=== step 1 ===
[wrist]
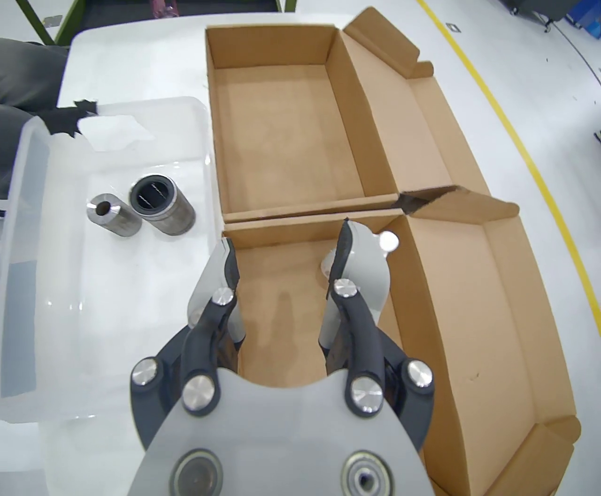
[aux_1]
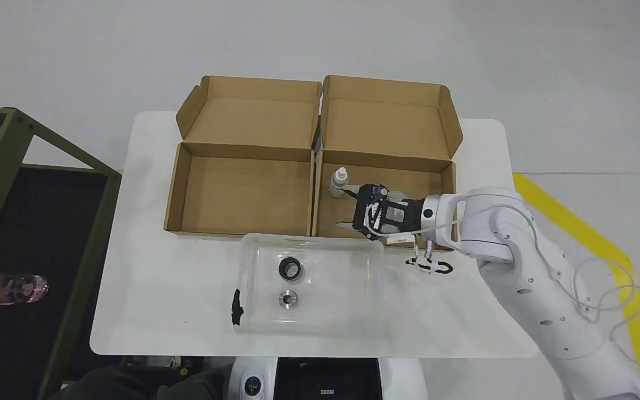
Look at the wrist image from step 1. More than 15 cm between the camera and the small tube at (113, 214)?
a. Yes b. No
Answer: a.
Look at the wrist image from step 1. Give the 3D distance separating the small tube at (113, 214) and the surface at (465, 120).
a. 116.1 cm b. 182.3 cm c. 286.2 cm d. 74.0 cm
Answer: b.
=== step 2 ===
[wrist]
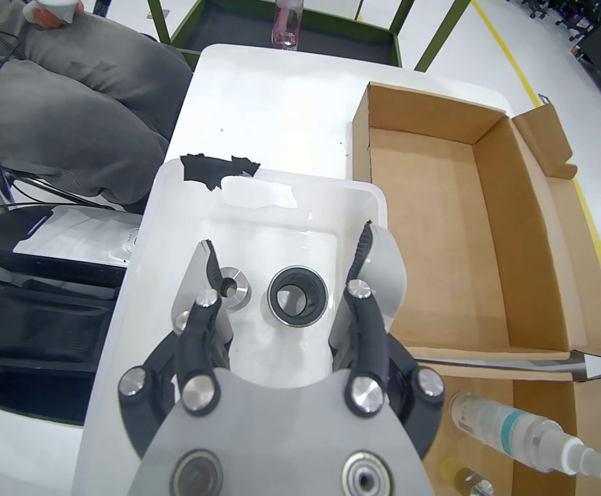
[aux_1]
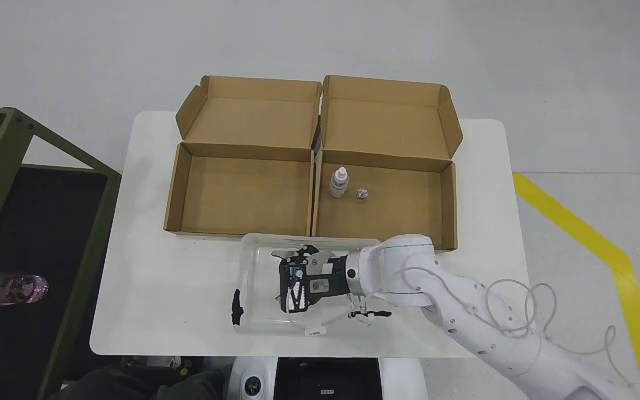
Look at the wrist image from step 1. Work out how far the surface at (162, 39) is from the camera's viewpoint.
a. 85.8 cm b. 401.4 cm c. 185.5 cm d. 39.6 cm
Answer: d.
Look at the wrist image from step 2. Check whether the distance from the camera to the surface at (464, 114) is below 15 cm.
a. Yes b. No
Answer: b.
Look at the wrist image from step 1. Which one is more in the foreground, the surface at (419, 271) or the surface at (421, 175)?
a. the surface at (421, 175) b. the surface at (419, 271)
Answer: b.
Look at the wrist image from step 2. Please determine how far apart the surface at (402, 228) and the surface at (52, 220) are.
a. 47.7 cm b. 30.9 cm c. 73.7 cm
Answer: c.
